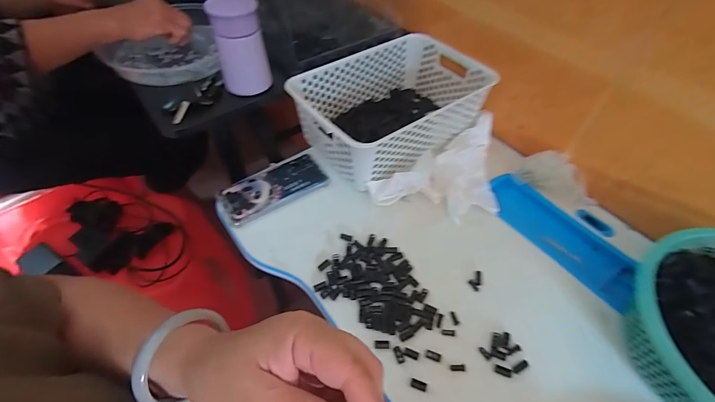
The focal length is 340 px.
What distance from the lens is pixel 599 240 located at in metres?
0.520

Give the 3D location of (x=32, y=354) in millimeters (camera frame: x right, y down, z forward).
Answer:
(-222, 105, 233)

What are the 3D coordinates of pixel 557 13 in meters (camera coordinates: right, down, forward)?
(0.282, -0.264, 0.481)

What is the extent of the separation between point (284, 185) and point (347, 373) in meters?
0.403

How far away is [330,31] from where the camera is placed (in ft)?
2.291

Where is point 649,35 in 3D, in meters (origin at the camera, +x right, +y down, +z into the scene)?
(0.356, -0.202, 0.416)

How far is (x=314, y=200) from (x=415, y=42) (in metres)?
0.386

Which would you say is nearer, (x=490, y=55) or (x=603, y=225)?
(x=603, y=225)

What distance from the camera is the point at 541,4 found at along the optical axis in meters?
0.497

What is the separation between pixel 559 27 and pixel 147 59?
68.8 centimetres

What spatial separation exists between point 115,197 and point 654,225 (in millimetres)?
1013

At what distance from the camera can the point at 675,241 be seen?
0.408m

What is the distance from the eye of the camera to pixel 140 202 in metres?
0.780

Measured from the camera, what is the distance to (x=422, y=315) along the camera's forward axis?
1.393 feet

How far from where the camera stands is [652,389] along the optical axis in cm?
36.9

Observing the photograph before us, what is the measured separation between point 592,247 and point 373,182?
34.6 cm

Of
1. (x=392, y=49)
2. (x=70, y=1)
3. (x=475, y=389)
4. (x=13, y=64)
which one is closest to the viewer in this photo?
(x=475, y=389)

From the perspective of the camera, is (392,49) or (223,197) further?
(392,49)

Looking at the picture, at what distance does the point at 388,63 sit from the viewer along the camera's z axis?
68.1 cm

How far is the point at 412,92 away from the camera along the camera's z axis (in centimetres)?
74.6

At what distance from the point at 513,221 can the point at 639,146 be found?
198 millimetres

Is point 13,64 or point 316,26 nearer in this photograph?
point 13,64

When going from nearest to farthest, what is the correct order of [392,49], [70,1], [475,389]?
[475,389] → [392,49] → [70,1]
